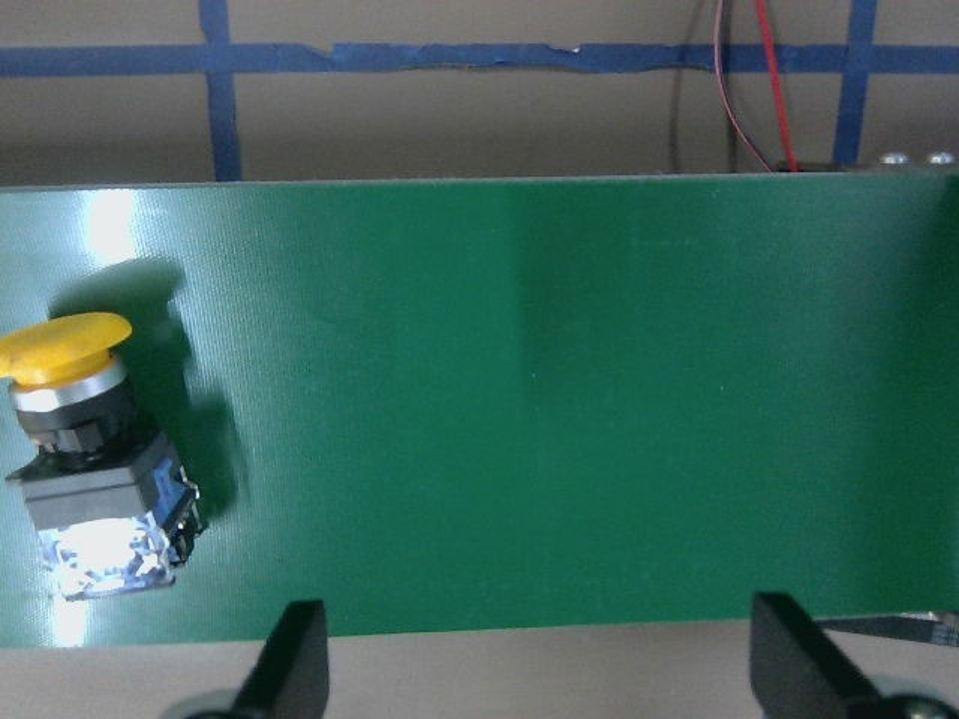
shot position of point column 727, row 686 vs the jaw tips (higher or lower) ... lower
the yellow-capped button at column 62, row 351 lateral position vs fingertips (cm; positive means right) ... -12.4
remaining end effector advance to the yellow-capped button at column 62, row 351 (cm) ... 3.2
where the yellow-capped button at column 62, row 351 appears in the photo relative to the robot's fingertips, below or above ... above
